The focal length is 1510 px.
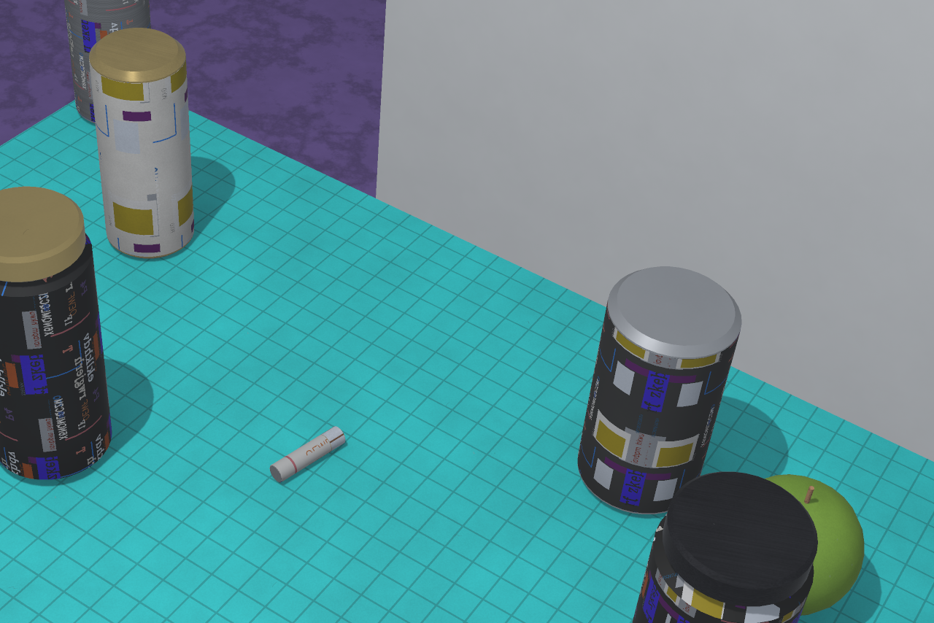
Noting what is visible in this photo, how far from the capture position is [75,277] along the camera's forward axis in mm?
703

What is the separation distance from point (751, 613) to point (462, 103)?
85.8 cm

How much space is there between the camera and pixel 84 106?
3.294 ft

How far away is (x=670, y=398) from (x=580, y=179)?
0.641 metres

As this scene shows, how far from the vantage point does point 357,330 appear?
0.885m

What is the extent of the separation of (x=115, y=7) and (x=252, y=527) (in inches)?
14.48

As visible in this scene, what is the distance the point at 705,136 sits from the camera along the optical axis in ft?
4.116

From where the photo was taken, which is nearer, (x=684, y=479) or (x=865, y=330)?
(x=684, y=479)

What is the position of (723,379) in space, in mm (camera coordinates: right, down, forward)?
(126, 34, 746)

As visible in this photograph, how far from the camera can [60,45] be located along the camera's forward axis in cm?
258.4

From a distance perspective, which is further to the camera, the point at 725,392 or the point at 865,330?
the point at 865,330

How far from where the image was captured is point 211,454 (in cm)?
80.4

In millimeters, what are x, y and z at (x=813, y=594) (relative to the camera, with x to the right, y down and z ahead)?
(165, 135, 720)

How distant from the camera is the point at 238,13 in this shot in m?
2.706

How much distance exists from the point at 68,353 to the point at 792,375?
30.86 inches

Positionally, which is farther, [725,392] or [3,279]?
[725,392]

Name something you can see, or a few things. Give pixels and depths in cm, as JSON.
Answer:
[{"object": "can", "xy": [143, 141], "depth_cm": 85.4}, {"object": "jar", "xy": [49, 339], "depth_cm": 71.2}]

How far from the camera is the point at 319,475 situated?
2.623 feet
